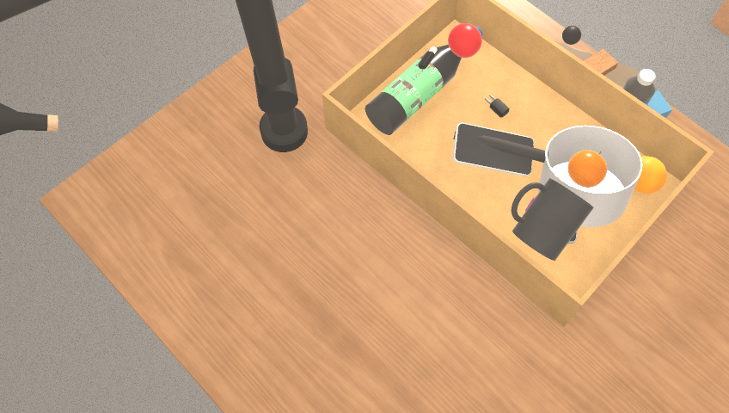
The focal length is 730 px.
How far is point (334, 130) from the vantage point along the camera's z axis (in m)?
1.454

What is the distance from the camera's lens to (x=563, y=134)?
1369 mm

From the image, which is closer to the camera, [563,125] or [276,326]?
[276,326]

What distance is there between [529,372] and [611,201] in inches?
13.03

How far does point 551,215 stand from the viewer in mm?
1204

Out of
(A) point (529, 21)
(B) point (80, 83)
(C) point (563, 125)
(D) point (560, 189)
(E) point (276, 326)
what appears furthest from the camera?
(B) point (80, 83)

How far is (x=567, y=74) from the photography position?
1.453 m

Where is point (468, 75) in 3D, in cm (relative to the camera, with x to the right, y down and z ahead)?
(21.9, -27.5, 153.6)

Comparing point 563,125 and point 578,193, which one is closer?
point 578,193

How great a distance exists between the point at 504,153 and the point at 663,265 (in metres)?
0.362

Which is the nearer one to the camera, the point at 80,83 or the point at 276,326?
the point at 276,326

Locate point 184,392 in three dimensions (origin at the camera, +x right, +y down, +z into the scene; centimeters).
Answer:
(-52.4, 54.2, 213.1)

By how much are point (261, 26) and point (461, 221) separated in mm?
485

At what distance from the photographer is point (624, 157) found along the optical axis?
136.3 cm

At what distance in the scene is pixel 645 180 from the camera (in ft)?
4.463

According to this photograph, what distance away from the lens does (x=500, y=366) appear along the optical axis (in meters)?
1.271

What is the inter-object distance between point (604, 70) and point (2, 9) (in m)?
1.122

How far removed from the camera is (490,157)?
1.325 m

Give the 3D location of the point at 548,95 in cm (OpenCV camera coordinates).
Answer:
(38.1, -23.0, 151.4)

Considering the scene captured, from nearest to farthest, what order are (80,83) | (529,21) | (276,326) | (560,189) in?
(560,189), (276,326), (529,21), (80,83)

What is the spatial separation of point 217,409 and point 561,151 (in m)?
1.274

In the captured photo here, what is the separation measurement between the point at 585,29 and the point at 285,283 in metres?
1.851

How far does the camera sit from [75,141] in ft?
8.210
